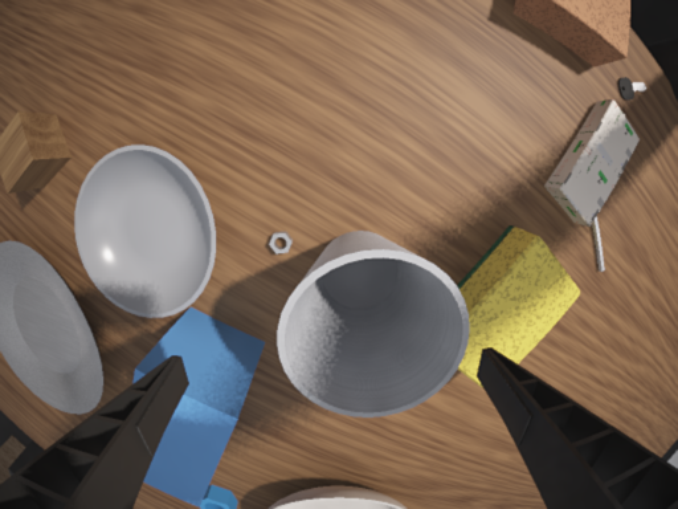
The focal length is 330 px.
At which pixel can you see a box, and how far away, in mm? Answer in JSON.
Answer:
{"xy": [593, 163], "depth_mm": 182}

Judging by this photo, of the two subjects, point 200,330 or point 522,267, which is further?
point 200,330

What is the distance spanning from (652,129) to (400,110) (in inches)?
9.70

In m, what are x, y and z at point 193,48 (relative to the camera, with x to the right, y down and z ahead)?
(-0.098, -0.139, 0.180)

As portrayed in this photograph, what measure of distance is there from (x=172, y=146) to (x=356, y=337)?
17.3cm

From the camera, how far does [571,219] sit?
214 mm

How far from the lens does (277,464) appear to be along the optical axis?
10.77 inches

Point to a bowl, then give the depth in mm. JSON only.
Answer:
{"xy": [145, 231], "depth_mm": 209}

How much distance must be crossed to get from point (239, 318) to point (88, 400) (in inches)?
7.64

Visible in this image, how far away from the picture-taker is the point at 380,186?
0.208 m

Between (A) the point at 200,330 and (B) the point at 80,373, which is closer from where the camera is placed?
(A) the point at 200,330

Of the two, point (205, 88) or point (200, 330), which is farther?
point (200, 330)

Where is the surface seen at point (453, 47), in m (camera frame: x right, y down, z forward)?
(0.076, -0.137, 0.183)

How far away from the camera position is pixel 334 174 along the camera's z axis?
8.09 inches

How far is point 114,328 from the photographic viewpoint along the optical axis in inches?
9.21

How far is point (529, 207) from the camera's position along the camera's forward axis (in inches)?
8.33

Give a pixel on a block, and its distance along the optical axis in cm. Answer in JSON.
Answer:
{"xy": [203, 404], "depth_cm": 15.3}

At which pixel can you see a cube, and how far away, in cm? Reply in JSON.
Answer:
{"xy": [32, 151], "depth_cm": 15.4}

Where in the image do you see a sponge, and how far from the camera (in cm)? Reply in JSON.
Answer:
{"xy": [513, 297], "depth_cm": 18.8}

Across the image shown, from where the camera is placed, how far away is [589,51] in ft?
0.539

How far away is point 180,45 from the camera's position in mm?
179

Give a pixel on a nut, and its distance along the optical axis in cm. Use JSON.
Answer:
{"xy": [281, 248], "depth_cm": 21.4}

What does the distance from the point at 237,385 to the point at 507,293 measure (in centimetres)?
17.2
